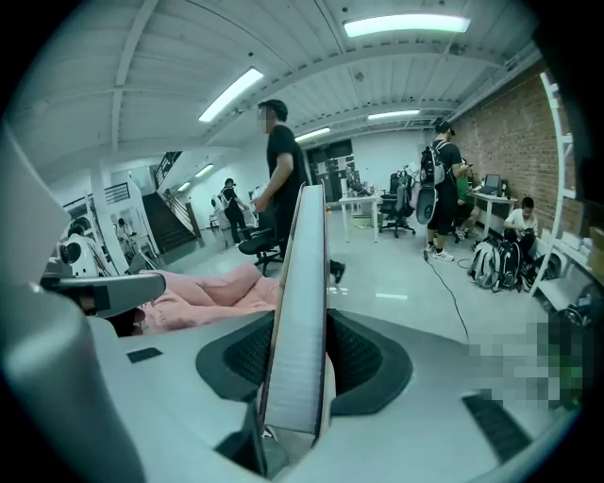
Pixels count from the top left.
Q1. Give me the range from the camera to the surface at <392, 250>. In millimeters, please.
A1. ~1881 millimeters

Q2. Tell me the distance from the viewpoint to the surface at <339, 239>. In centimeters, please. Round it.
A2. ~262 centimeters

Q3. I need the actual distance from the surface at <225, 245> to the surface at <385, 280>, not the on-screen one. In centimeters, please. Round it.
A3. ~358 centimeters

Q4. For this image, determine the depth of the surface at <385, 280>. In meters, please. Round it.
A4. ~1.37 meters

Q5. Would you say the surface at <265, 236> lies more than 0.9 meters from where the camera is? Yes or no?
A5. Yes

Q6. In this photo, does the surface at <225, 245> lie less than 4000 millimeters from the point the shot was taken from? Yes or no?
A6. Yes

